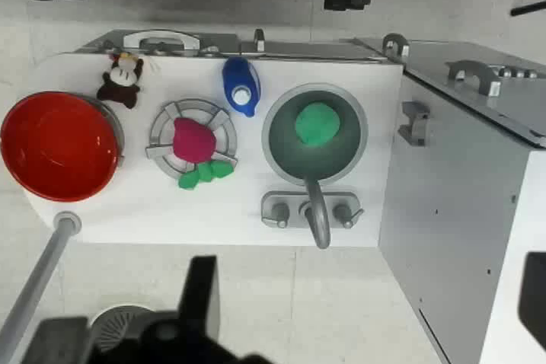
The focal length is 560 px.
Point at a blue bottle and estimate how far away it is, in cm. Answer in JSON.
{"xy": [243, 91], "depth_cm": 76.7}
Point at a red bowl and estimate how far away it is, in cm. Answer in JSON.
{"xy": [60, 151], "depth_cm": 83.1}
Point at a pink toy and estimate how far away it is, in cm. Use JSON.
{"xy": [196, 142], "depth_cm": 79.4}
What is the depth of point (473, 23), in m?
1.225
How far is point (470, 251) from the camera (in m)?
0.574
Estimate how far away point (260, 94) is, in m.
0.808
